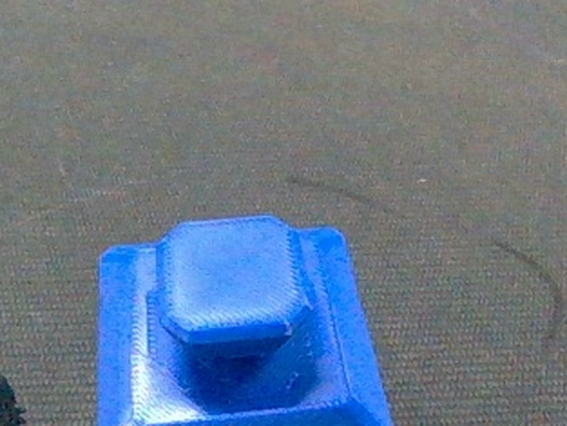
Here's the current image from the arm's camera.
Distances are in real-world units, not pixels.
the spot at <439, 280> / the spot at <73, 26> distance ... 199 mm.
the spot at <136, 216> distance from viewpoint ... 242 mm.
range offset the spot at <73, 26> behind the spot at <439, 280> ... 96 mm.
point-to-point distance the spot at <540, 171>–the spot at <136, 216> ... 143 mm.
